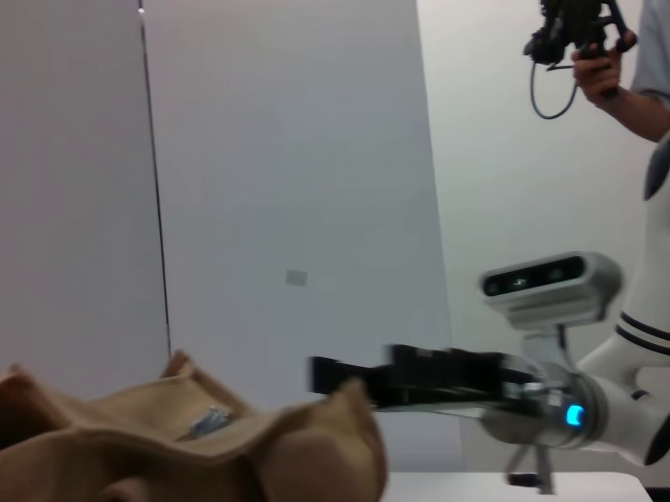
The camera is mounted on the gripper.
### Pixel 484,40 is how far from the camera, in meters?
Around 1.755 meters

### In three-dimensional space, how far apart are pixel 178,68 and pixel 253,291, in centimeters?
Around 31.8 centimeters

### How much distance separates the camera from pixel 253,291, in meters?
Around 0.842 meters

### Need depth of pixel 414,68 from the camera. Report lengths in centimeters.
Around 77.7 centimeters

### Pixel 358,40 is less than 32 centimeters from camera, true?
No

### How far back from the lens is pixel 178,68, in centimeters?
Around 86.3 centimeters

